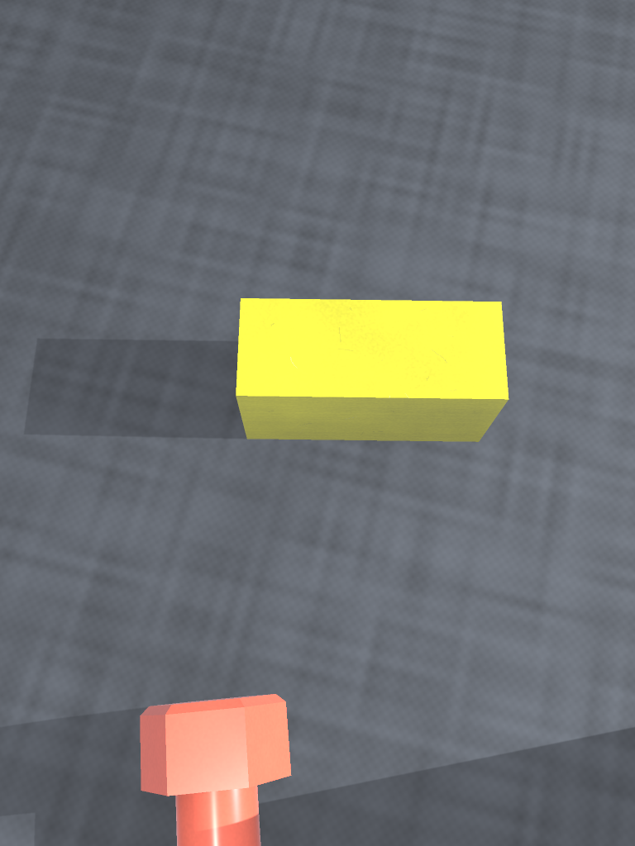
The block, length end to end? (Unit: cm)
6.9 cm

